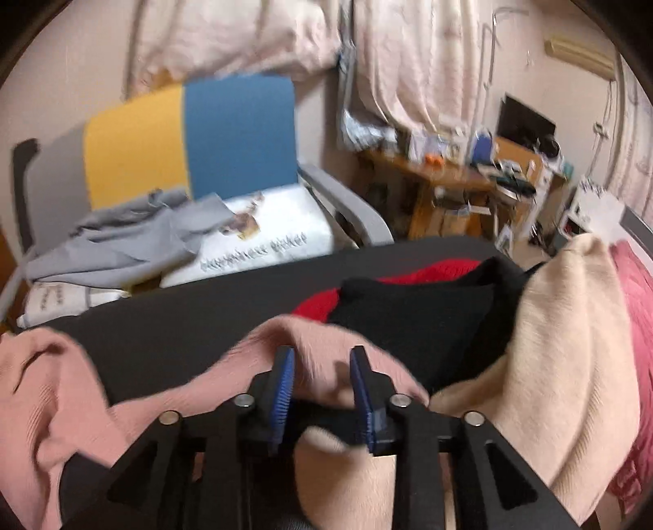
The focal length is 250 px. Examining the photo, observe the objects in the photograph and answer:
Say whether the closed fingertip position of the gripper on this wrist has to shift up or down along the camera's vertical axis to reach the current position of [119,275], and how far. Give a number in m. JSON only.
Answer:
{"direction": "up", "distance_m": 0.050}

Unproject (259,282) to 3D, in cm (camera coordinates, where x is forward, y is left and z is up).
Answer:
(36.8, 9.2, 0.2)

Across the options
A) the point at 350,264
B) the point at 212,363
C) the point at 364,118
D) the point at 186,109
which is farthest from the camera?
the point at 364,118

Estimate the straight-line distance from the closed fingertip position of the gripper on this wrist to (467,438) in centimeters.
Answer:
8.6

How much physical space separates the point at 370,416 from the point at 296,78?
1.004 m

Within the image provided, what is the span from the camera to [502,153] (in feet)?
3.457

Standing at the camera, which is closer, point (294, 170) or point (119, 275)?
point (119, 275)

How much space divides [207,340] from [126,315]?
5.88 inches

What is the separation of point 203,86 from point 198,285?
2.252ft

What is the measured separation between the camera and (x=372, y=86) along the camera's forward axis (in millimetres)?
723

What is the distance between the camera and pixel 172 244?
0.461m

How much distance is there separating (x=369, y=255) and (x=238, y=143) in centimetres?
58.8

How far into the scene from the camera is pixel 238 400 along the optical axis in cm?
7.5

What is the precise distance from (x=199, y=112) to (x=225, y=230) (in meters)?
0.436

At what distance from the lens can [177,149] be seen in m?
0.625

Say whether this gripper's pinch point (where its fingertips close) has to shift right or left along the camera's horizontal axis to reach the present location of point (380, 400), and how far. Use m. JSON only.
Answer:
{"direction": "right", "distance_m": 0.019}

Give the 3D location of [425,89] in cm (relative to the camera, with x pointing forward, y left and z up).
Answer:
(80.6, -47.2, 87.5)

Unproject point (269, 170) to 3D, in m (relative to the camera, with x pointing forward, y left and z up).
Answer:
(0.770, 0.171, 0.378)

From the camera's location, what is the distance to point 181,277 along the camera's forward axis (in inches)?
17.03

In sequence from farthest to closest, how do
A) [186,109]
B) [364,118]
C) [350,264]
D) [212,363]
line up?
[364,118] → [186,109] → [350,264] → [212,363]

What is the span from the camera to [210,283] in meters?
0.355

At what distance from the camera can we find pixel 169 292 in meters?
0.333

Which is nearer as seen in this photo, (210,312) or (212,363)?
(212,363)

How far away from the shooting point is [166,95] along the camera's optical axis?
0.523 metres

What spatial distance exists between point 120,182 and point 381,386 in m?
0.930

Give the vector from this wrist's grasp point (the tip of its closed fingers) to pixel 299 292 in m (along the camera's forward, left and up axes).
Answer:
(0.230, 0.032, 0.024)

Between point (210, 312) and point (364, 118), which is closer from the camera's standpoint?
point (210, 312)
